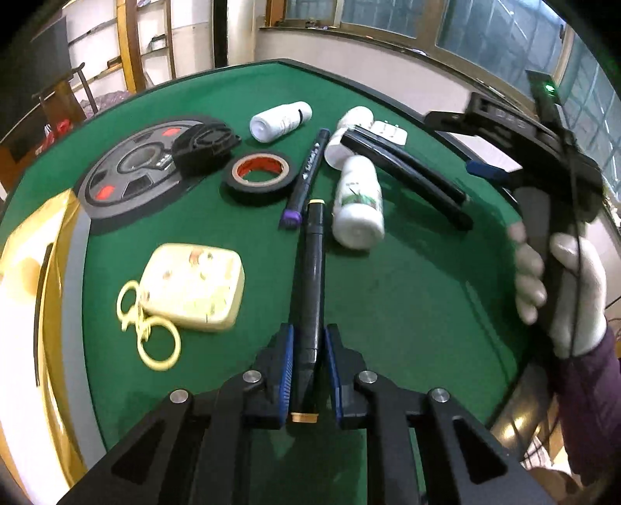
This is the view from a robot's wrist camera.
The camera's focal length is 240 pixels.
The point at (399, 329) and the point at (428, 209): distance? Roughly is fine. Use a full sentence. The real-world distance between the point at (399, 329) and the point at (428, 209) is approximately 13 cm.
Under 30 cm from the camera, the point at (413, 264)? yes
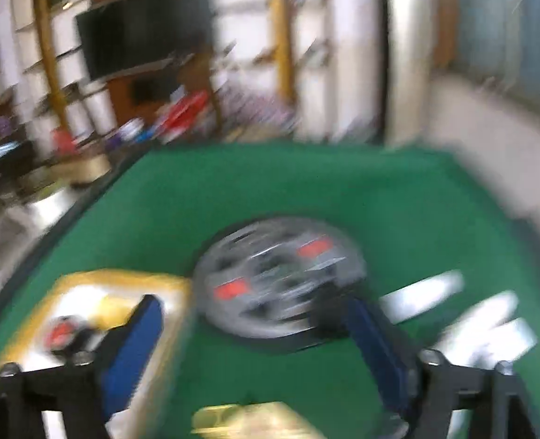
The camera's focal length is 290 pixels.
The point at (155, 51) and the point at (93, 64): distance? Roughly is fine. Use a full sentence. The real-world distance between the point at (155, 51) and the point at (93, 64) is approximately 61 cm.
Under 300 cm from the camera, the point at (167, 84)? yes
